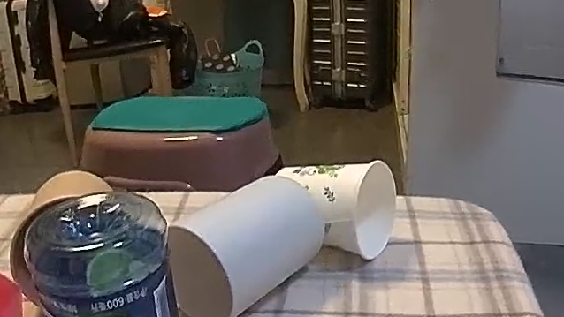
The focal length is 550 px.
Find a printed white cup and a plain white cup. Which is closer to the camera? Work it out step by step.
Printed white cup: at (350, 203), depth ≈ 37.1 cm
Plain white cup: at (248, 247), depth ≈ 32.8 cm
Depths: 32.8 < 37.1
Answer: plain white cup
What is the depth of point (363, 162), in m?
1.935
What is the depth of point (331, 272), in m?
0.392
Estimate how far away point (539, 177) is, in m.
1.259
